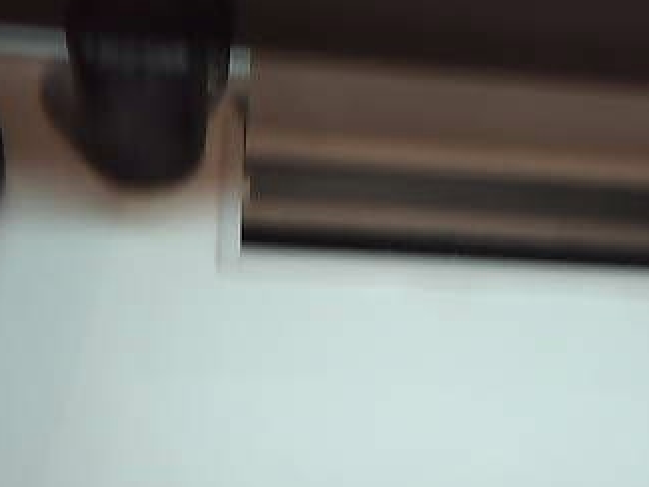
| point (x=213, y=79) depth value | 56.4 centimeters. |
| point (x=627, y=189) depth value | 61.7 centimeters. |
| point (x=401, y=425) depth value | 50.1 centimeters. |
